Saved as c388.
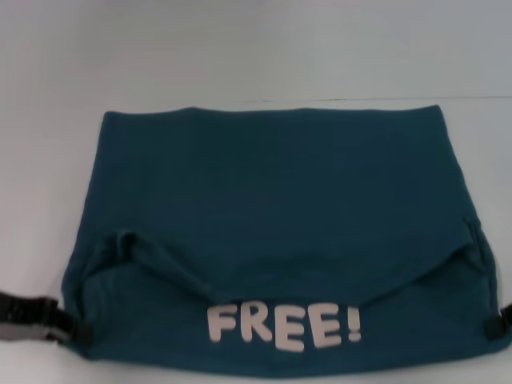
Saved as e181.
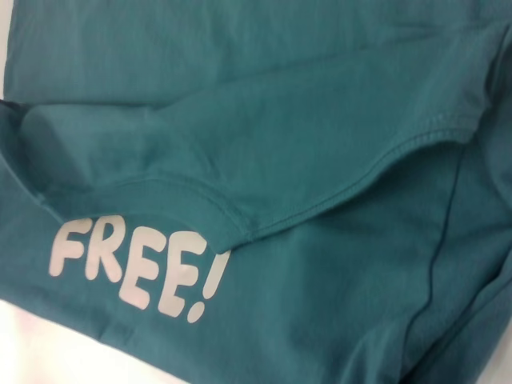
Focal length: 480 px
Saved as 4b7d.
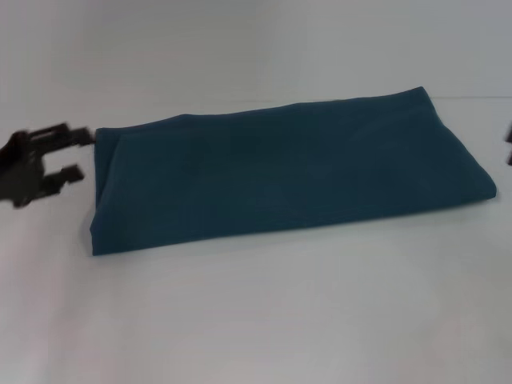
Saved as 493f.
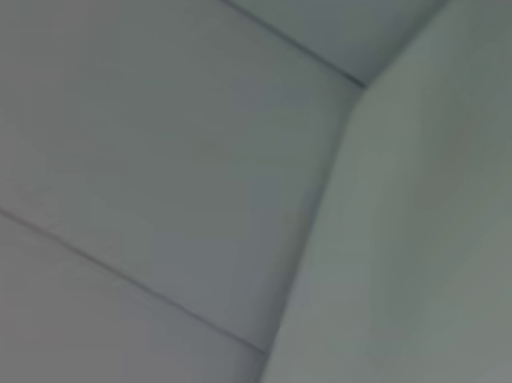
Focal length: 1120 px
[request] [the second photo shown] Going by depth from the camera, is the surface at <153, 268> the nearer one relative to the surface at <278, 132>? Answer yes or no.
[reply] no
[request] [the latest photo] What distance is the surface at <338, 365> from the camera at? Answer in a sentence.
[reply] Relative to the camera, the surface at <338, 365> sits at a depth of 94.4 cm.
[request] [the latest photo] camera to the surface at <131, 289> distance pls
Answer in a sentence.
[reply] The camera depth at the surface at <131, 289> is 112.9 cm.
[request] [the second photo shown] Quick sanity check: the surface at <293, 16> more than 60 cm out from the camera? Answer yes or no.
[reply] no
